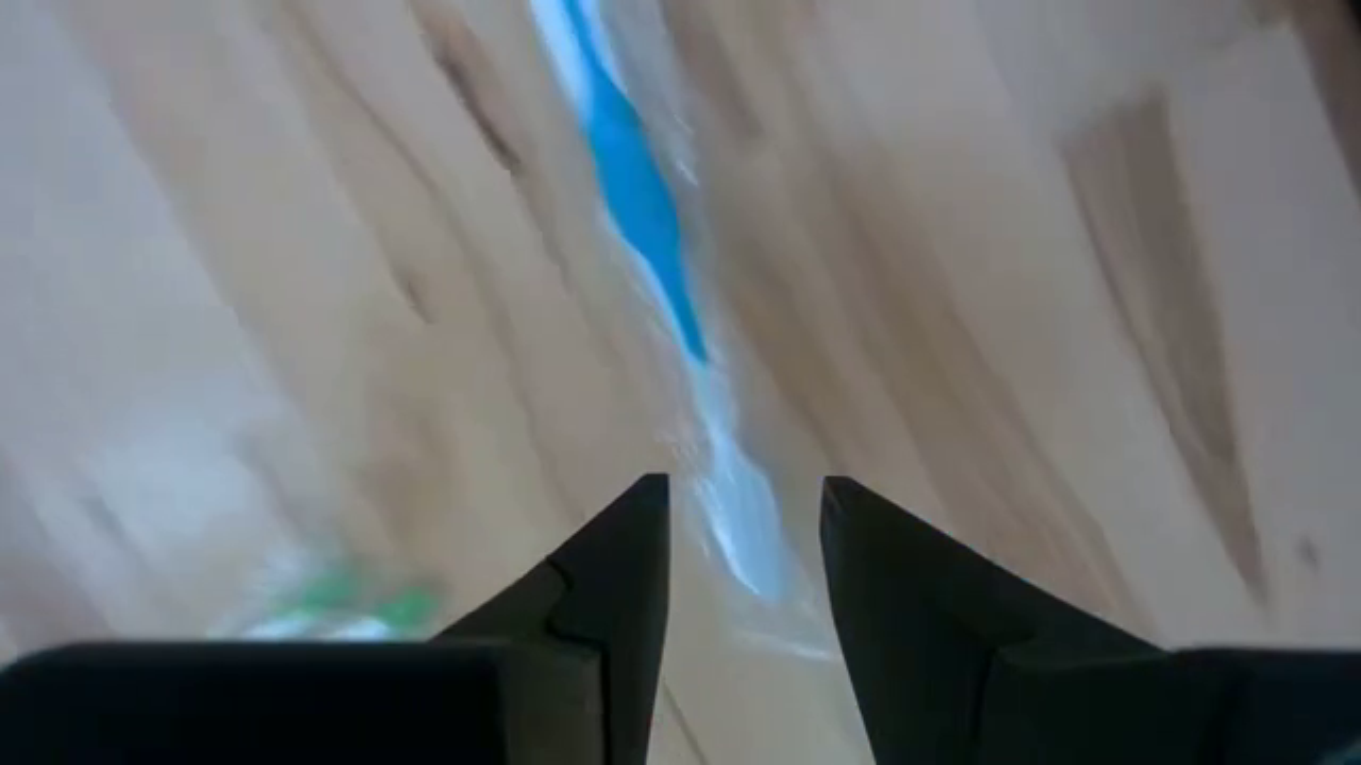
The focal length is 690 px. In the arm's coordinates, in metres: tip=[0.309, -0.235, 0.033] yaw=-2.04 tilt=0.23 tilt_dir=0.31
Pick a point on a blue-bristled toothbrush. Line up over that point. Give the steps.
Blue-bristled toothbrush: at (734, 487)
Where the gripper would land: (762, 431)
Error right in the picture ≈ -0.006 m
Error up in the picture ≈ -0.013 m
Picture right, in the arm's axes = (cos(yaw), sin(yaw)) = (cos(-2.04), sin(-2.04)) = (-0.452, -0.892)
Picture up, in the arm's axes = (-sin(yaw), cos(yaw)) = (0.892, -0.452)
Move = error right · picture right + error up · picture up = -0.006 · (-0.452, -0.892) + (-0.013) · (0.892, -0.452) = (-0.009, 0.011) m
New position = tip + move = (0.309, -0.235) + (-0.009, 0.011) = (0.300, -0.224) m
Distance to move = √((-0.009)² + 0.011²) = 0.014 m
Lined up before the move (within 0.02 m)? 0.014 < 0.02, so yes
